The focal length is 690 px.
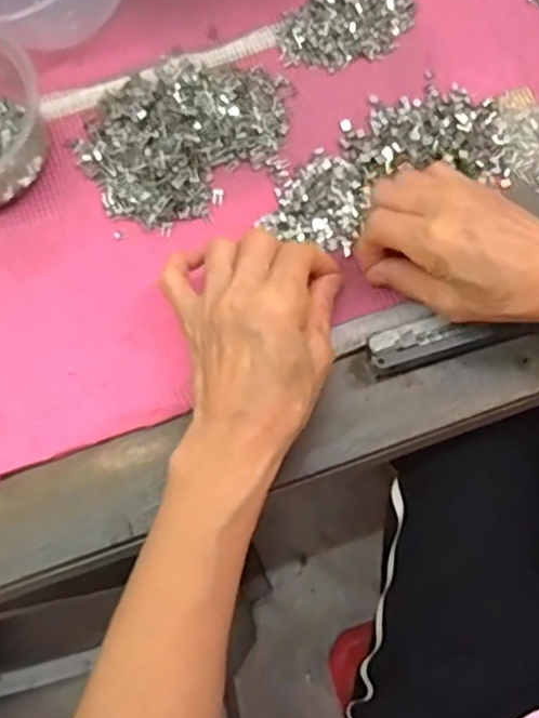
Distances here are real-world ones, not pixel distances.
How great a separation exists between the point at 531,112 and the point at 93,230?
0.295 meters

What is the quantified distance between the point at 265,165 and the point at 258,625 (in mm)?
791

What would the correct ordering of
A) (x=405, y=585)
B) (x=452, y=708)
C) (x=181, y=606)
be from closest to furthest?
1. (x=181, y=606)
2. (x=452, y=708)
3. (x=405, y=585)

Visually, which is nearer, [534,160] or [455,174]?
[455,174]

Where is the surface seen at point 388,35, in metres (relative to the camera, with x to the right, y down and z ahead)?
(0.082, -0.224, 0.457)

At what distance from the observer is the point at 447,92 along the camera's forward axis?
44.2 cm

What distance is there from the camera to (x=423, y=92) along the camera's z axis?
446 mm

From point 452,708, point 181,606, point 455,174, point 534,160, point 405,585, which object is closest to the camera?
point 181,606

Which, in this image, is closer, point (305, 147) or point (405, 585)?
point (305, 147)

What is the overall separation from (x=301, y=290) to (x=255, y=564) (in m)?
0.789

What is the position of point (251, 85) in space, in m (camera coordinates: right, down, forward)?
(-0.010, -0.184, 0.460)

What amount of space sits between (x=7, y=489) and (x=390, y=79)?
0.350 metres

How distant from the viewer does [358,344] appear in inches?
16.31

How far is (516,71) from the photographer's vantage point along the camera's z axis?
44.2 centimetres

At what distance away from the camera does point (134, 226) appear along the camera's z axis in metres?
0.450

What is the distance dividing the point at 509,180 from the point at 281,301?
0.605 feet

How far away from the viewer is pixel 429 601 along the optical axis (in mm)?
517

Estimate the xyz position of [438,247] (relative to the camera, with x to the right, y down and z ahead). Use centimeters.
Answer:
(8.7, -5.7, 34.0)

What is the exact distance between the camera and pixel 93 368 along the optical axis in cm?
43.3

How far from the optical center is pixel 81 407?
428mm

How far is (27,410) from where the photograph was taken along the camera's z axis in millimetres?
431

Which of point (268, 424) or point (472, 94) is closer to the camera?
point (268, 424)

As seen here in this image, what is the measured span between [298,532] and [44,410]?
28.15 inches
